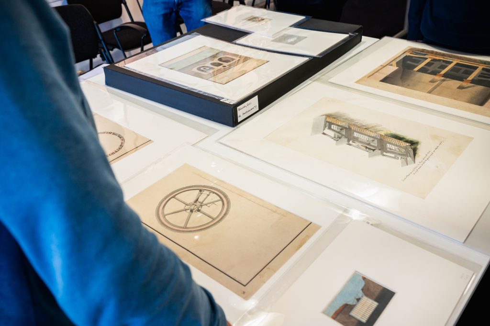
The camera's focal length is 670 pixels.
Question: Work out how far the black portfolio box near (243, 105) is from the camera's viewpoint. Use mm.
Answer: 1599 mm

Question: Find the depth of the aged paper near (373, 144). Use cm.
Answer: 149.5 cm

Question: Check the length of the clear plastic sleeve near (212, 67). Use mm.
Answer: 483 mm

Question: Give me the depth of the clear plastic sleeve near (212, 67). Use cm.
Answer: 176.4 cm

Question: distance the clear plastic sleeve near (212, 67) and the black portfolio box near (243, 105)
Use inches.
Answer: 8.5 in

